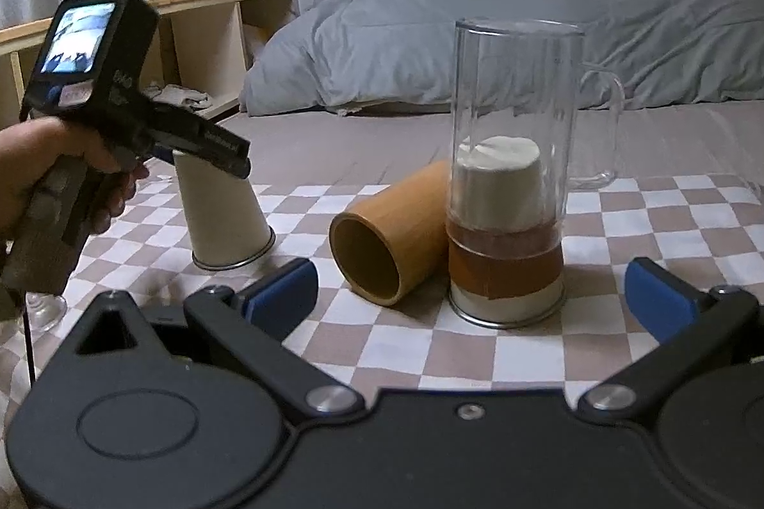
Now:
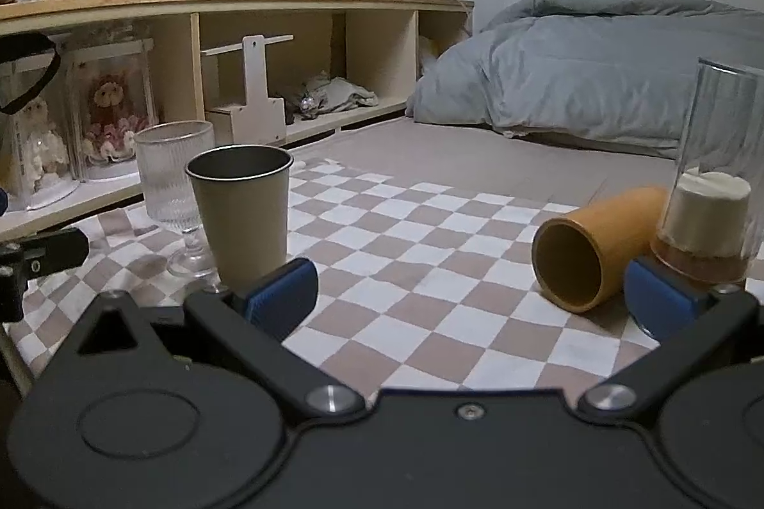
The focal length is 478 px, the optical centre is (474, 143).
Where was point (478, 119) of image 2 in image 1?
[310, 102]
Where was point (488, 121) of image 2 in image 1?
[321, 102]
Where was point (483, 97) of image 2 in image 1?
[311, 79]
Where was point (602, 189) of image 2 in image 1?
[437, 155]
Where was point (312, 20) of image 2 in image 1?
hidden
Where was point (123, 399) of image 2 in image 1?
on the gripper
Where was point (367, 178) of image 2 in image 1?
hidden
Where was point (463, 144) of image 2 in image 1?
[296, 131]
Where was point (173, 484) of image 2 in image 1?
on the gripper
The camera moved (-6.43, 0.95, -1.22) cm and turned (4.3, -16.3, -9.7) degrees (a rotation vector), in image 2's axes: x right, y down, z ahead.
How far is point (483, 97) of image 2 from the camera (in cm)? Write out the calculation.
In image 1: (311, 79)
Lens distortion: too large to triangulate
Estimated depth ≈ 114.1 cm
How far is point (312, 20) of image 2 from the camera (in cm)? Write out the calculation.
In image 1: hidden, so can't triangulate
Estimated depth ≈ 124.9 cm
